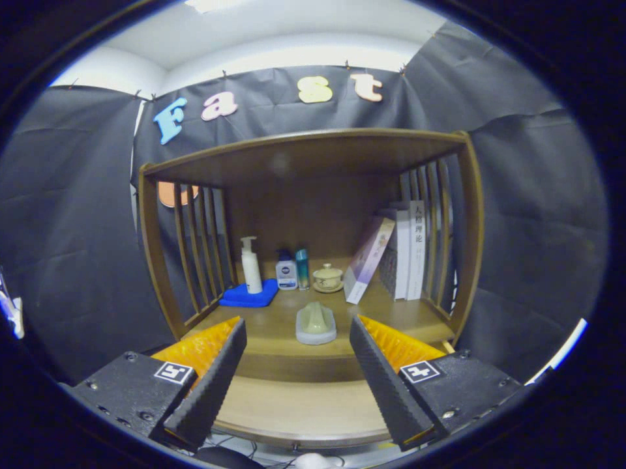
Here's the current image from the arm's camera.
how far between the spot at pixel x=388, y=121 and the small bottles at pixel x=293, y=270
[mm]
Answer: 1011 millimetres
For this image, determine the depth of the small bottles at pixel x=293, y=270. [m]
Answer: 0.602 metres
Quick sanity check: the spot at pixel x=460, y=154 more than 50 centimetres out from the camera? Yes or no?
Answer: no
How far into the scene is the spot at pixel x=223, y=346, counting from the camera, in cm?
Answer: 9.5 centimetres
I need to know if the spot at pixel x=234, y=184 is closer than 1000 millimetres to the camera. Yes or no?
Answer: yes
